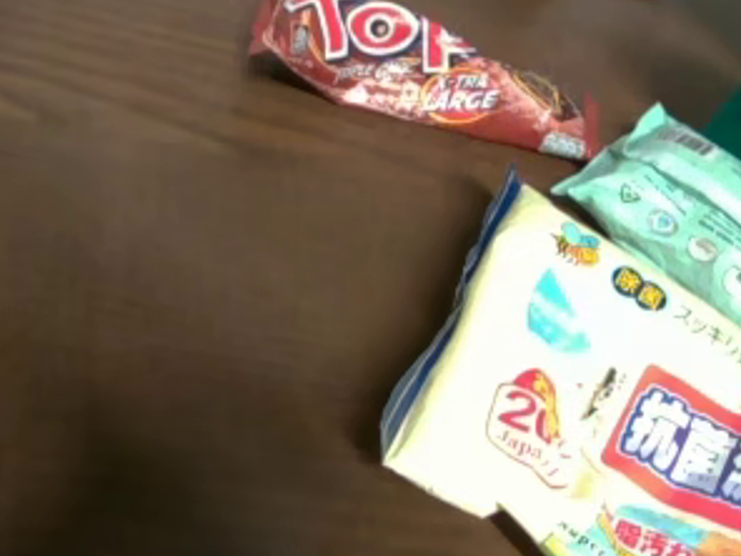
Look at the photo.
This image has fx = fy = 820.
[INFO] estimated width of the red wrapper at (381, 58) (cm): 4
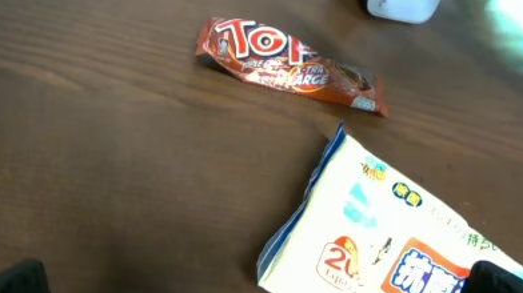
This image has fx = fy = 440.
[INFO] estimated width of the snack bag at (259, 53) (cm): 4
